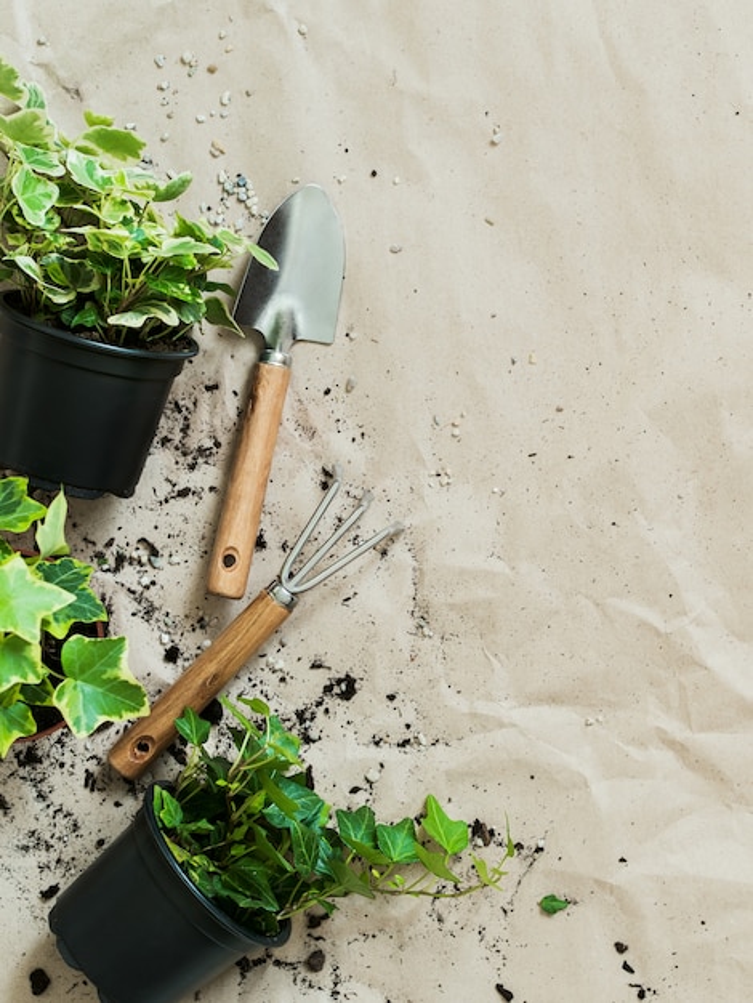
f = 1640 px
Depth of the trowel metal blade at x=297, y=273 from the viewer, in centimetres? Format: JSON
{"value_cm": 107.2}

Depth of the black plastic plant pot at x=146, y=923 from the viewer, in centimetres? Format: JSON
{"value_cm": 98.6}

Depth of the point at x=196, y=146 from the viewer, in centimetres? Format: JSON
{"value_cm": 107.5}

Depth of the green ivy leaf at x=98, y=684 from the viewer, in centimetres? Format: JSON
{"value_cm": 92.1}

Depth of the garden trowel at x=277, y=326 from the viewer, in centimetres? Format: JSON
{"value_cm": 107.2}

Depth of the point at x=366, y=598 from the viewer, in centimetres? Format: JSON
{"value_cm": 108.8}

